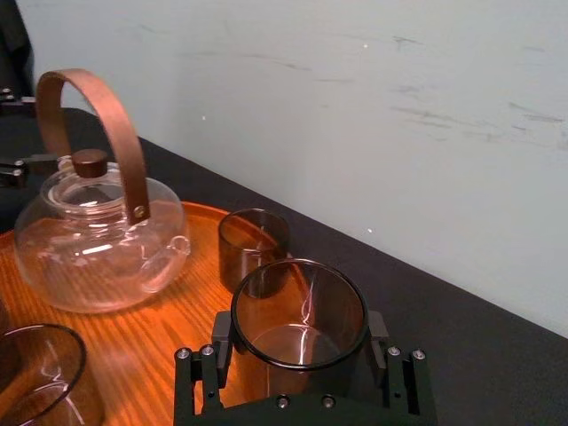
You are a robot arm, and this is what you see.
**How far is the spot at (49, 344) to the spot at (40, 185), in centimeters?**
roughly 34.5 cm

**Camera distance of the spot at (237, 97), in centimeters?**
roughly 48.0 cm

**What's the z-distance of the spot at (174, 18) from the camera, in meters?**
roughly 0.493 m

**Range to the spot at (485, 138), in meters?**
roughly 0.320 m

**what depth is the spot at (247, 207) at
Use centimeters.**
roughly 47.8 cm

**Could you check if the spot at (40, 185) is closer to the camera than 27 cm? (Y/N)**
N

